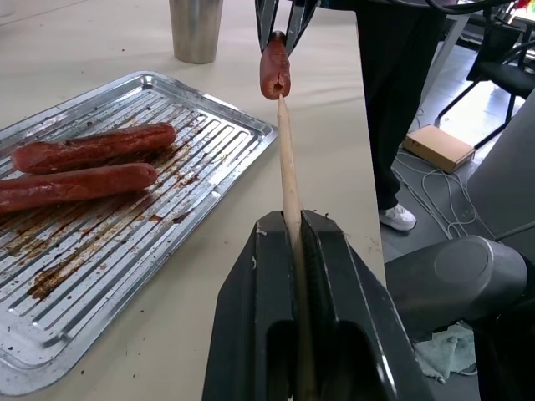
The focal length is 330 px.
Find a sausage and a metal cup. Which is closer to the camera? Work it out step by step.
Sausage: at (30, 191), depth ≈ 16.2 cm
Metal cup: at (196, 18), depth ≈ 34.3 cm
Depths: 16.2 < 34.3
Closer: sausage
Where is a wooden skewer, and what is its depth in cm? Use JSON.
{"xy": [305, 378], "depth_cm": 6.5}
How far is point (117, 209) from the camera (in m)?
0.185
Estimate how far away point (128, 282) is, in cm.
14.2
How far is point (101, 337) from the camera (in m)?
0.133
